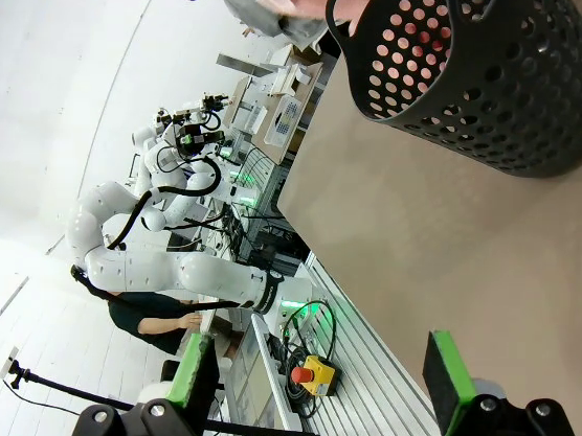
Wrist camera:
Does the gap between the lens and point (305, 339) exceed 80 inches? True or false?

False

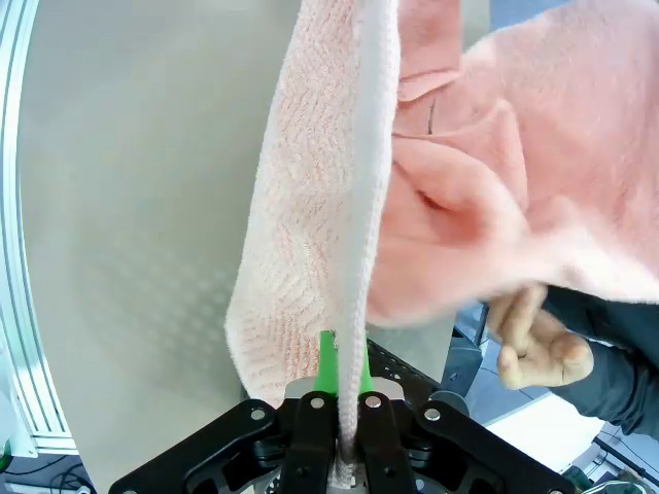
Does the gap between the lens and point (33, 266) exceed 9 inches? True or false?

True

